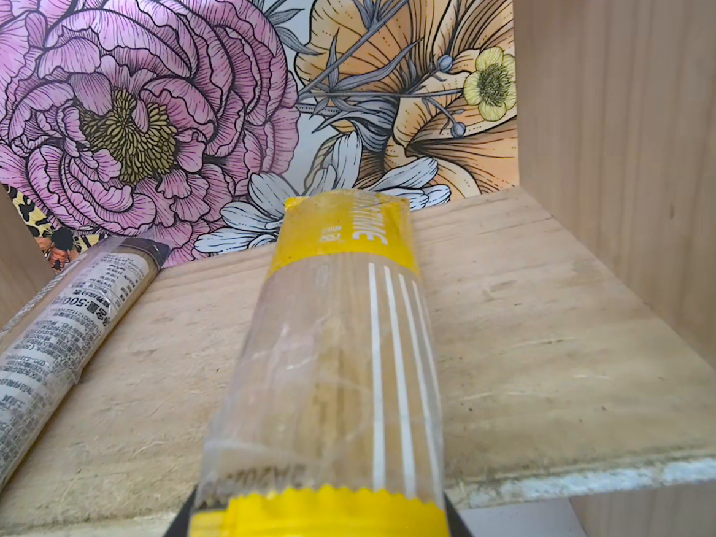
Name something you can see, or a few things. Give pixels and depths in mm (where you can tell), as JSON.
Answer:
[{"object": "yellow bag", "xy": [335, 359]}, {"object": "grey bag", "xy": [29, 359], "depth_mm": 192}]

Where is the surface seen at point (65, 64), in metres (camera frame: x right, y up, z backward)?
(-0.288, 0.187, -0.373)

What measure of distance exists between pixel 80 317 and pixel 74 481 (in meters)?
0.095

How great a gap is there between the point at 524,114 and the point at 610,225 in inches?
3.95

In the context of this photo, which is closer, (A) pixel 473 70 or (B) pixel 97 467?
(B) pixel 97 467

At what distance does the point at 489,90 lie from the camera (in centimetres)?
43.5

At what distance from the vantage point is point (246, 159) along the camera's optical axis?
43.4cm

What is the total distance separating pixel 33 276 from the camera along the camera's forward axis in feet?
0.988

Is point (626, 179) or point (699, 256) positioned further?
point (626, 179)

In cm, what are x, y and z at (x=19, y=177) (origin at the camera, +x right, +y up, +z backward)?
(-36.9, 9.3, -41.2)

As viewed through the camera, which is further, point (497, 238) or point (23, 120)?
point (23, 120)

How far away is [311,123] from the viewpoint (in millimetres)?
426

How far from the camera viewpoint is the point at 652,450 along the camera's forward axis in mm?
133

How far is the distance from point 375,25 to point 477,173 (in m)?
0.183

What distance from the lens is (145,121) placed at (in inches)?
15.92

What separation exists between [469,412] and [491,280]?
0.261 feet

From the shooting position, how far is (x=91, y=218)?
1.448ft

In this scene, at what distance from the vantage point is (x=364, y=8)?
1.270ft
